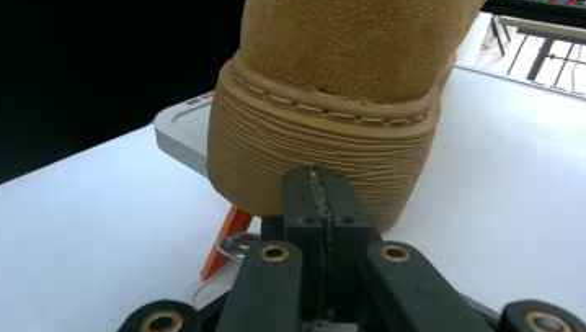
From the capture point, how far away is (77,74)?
1023 mm

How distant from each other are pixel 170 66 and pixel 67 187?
101.9 centimetres

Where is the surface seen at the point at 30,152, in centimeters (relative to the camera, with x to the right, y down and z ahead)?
(-75.2, -3.8, 98.1)

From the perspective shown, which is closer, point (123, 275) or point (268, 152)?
point (268, 152)

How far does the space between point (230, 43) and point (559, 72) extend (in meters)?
1.317

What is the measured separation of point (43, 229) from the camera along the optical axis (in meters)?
0.339

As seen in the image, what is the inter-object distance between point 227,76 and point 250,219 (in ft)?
0.627

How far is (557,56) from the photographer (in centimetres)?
135.1

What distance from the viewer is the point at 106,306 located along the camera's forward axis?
0.279 meters

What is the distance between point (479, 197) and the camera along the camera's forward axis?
0.527 feet

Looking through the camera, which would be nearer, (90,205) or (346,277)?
(346,277)

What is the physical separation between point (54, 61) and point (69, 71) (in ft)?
0.159

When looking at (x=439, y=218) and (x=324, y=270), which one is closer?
(x=324, y=270)

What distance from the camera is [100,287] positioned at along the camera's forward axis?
29.3cm

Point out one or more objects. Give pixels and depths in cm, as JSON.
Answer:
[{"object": "boot", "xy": [361, 35], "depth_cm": 11.8}]

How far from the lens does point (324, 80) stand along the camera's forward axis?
127 millimetres

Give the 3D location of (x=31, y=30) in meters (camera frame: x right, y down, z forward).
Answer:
(-0.666, -0.346, 0.882)

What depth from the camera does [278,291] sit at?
0.198 feet
